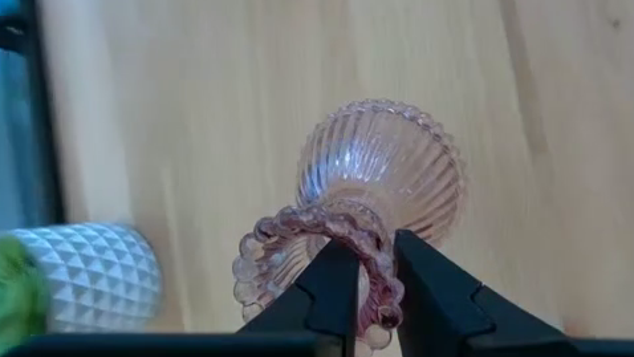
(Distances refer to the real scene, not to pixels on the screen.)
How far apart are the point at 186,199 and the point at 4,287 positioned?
6.68 inches

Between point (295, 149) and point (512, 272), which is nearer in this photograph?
point (512, 272)

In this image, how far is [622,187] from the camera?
1.014ft

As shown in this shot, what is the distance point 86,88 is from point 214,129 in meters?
0.189

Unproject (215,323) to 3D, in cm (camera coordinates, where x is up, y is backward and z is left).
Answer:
(-14.7, -44.0, 10.3)

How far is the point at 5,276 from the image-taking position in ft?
1.112

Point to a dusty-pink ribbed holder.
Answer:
(382, 173)

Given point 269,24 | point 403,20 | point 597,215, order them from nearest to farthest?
point 597,215 → point 403,20 → point 269,24

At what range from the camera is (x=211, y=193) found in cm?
44.4

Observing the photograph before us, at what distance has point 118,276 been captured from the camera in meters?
0.413

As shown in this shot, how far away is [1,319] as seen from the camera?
330 millimetres

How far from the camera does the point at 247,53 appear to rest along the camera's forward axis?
43.1cm

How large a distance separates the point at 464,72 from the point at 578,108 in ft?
0.299

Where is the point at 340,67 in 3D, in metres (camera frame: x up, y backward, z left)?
(0.103, -0.394, -0.022)

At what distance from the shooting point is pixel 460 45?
13.93 inches

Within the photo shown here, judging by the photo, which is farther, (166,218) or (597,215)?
(166,218)

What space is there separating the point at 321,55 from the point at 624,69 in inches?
9.67

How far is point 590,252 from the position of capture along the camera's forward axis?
31.6 cm
